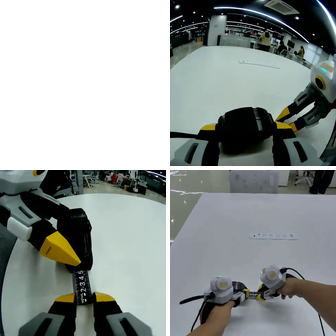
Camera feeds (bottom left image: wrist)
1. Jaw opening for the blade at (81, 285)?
approx. 2.3 cm
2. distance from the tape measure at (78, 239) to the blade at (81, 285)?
approx. 6.6 cm
